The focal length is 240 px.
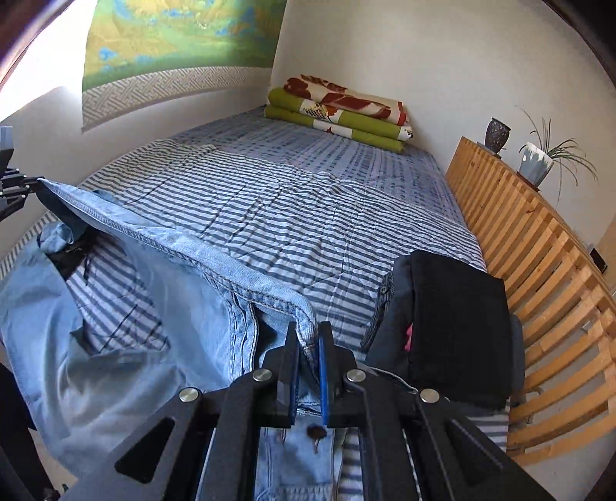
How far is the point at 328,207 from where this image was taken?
0.607m

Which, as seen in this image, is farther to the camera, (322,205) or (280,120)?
(280,120)

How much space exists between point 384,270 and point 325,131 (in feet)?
3.611

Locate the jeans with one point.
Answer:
(185, 270)

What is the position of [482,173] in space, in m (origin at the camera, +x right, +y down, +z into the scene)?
(0.707, -0.382, 0.715)

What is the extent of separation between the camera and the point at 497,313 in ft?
1.003

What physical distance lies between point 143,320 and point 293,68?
184.5cm

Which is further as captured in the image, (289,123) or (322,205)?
(289,123)

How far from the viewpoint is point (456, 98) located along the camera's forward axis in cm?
107.4

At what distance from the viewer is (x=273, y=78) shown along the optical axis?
137.9cm

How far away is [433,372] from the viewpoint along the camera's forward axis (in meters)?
0.247

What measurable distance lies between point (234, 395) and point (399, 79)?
1826mm

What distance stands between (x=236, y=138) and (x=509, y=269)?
1.136 metres

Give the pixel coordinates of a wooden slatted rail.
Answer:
[539,251]

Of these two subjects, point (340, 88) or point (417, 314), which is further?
point (340, 88)

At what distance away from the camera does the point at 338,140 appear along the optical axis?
3.794ft

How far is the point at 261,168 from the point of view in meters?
0.722

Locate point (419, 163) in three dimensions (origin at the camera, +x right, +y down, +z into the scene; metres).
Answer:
(0.634, -0.592, 1.157)

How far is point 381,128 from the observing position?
1116mm
